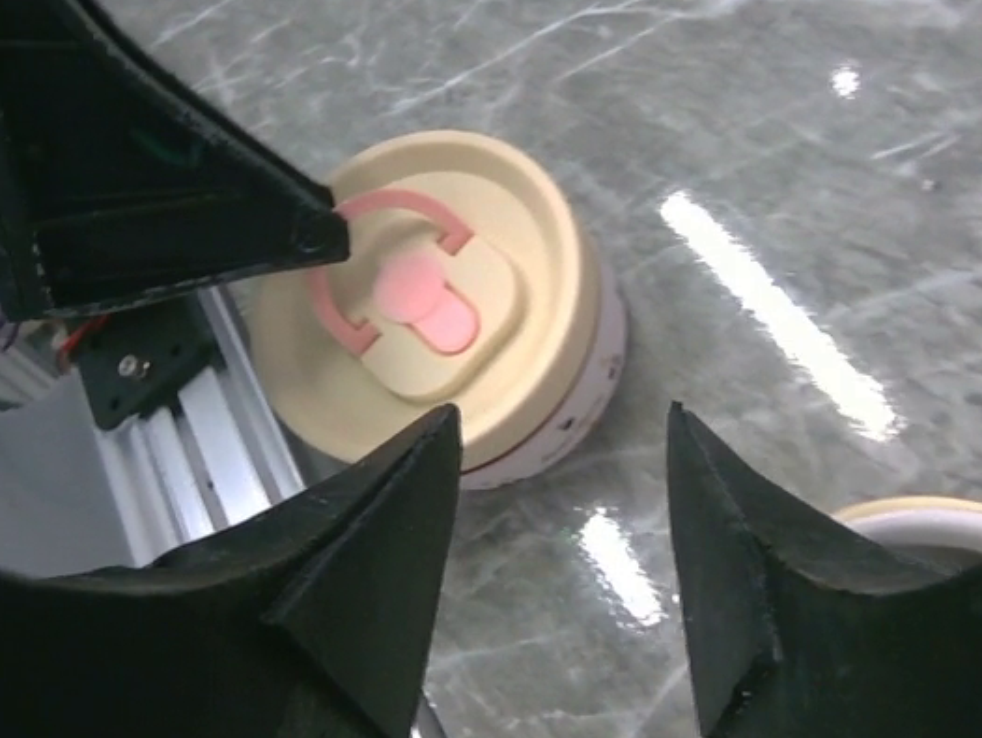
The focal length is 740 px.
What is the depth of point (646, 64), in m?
0.32
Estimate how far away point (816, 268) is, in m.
0.26
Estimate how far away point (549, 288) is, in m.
0.23
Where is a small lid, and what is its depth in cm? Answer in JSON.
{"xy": [462, 301], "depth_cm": 22.8}
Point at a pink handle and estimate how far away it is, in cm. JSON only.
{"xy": [357, 337], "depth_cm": 23.2}
